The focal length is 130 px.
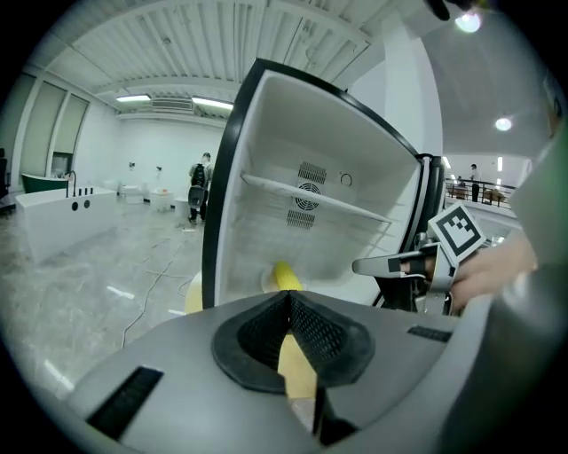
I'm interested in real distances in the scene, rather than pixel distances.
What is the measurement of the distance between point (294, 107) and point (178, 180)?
13.506 feet

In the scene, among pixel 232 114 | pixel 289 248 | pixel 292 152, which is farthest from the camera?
pixel 289 248

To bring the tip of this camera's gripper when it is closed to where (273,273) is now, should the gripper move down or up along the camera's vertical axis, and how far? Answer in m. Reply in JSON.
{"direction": "down", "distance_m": 0.090}

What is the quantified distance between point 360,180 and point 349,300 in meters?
0.389

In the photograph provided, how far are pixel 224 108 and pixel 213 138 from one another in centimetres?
91.0

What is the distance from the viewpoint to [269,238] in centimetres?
41.1

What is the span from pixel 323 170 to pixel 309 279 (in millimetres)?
355

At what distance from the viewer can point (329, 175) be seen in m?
0.401

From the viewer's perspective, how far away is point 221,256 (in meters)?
0.179

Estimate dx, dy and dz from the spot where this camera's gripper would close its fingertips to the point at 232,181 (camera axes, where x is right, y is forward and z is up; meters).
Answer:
(-0.076, 0.049, 0.111)

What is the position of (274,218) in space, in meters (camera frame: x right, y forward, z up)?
(-0.033, 0.400, 0.023)

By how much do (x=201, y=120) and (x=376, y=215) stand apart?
15.221ft

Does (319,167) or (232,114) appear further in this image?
(319,167)

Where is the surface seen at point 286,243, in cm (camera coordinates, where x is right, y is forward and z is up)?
(0.2, 42.8, -5.5)

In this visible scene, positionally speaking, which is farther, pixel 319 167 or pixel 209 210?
pixel 319 167

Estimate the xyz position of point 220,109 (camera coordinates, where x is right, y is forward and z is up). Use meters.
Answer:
(-1.786, 2.768, 3.217)

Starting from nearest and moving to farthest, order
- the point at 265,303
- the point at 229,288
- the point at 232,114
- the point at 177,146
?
the point at 265,303 → the point at 232,114 → the point at 229,288 → the point at 177,146

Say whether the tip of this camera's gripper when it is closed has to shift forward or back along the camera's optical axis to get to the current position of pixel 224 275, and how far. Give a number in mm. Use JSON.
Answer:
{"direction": "forward", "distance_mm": 114}

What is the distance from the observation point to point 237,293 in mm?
279

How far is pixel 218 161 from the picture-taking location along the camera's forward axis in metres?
0.147

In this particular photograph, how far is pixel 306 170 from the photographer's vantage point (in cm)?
38.2

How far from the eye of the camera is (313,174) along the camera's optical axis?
38.9 centimetres

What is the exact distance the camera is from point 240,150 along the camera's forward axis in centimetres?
15.2

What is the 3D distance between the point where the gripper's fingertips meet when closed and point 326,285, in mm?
354

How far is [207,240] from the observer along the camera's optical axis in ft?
0.551

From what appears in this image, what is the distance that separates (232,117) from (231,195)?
0.336 ft

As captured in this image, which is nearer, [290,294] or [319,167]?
[290,294]
